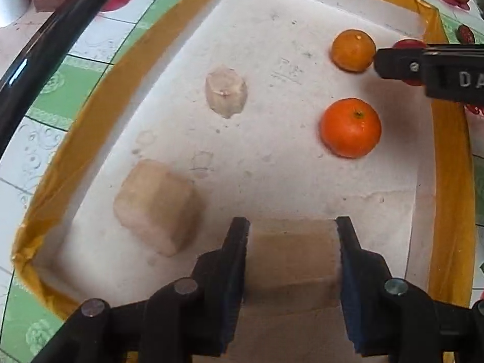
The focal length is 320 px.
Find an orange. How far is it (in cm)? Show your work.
Location: (350, 127)
Edges: (327, 108), (373, 149)
Apparent size = √((373 − 327)² + (149 − 108)²) = 62 px
Actual size ≈ 3.5 cm
Depth = focal length × actual size ÷ apparent size = 320 × 3.5 ÷ 62 = 18.1 cm
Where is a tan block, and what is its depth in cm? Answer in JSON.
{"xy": [294, 261], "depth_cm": 9.6}
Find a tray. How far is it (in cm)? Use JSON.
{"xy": [449, 150], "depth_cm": 16.9}
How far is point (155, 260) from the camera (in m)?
0.14
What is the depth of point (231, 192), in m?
0.16
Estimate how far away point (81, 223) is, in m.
0.13
